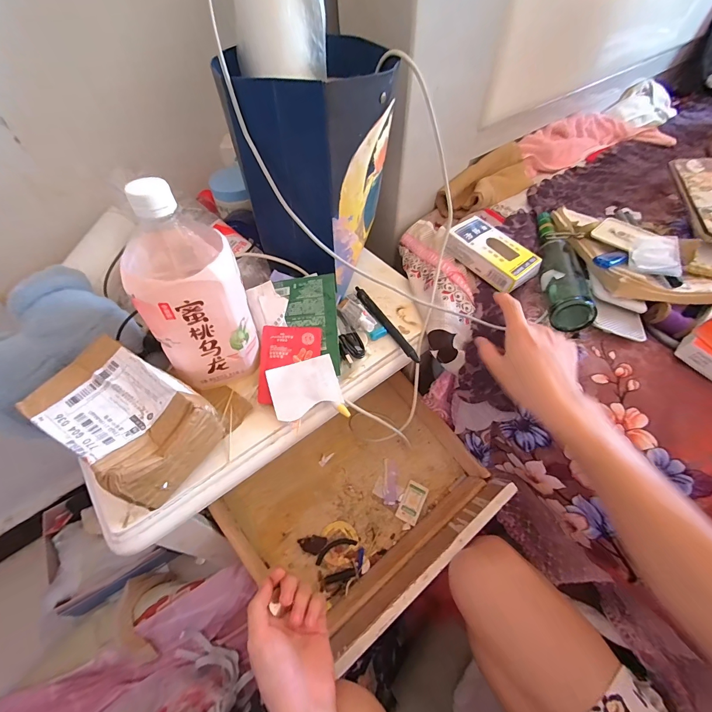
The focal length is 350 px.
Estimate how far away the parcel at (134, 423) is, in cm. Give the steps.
Edge pixels: (67, 366), (189, 477)
Physical size parallel to the image plane ≈ 15.2 cm
Size in the image = sqrt((189 - 67)^2 + (477 - 366)^2) = 165 px
Distance = focal length * physical size / size in the image = 350 * 15.2 / 165 = 32.2 cm
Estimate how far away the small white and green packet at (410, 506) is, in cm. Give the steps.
Edge pixels: (421, 484), (404, 524)
Physical size parallel to the image plane ≈ 6.7 cm
Size in the image = sqrt((421 - 404)^2 + (524 - 484)^2) = 43 px
Distance = focal length * physical size / size in the image = 350 * 6.7 / 43 = 54.5 cm
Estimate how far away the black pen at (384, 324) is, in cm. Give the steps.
Edge pixels: (355, 288), (419, 363)
Physical size parallel to the image plane ≈ 12.6 cm
Size in the image = sqrt((419 - 355)^2 + (363 - 288)^2) = 99 px
Distance = focal length * physical size / size in the image = 350 * 12.6 / 99 = 44.5 cm
